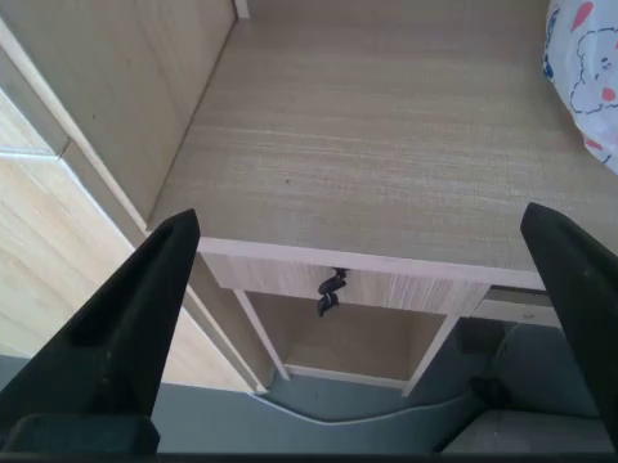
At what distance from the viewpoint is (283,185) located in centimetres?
37.0

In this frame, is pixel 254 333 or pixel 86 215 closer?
pixel 86 215

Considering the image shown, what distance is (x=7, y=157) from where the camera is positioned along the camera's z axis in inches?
10.49

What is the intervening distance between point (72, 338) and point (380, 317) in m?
0.817

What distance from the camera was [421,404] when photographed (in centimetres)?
87.8

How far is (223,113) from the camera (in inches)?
16.53

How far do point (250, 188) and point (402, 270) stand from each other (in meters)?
0.148

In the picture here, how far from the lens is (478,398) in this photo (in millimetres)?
876

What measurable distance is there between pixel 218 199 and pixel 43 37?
0.172 metres

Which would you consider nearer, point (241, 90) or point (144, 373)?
point (144, 373)

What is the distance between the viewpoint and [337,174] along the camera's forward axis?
37.3 cm

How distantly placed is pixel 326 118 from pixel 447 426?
2.396ft

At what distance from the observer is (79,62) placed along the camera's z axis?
0.837 feet

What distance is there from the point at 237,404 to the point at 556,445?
657 mm

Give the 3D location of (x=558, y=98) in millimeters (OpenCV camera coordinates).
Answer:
(242, -130, 404)

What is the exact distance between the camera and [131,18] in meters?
0.295

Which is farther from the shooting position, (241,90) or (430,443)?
(430,443)

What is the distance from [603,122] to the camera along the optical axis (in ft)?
1.019

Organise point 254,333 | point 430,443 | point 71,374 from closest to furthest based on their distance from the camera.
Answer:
point 71,374
point 254,333
point 430,443

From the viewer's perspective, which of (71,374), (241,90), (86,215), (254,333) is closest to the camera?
(71,374)

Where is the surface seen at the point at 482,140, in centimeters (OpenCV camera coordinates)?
(15.9, -8.3, 38.3)

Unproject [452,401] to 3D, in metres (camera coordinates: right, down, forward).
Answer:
(0.304, 0.361, 0.877)

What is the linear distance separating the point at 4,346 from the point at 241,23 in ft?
2.377
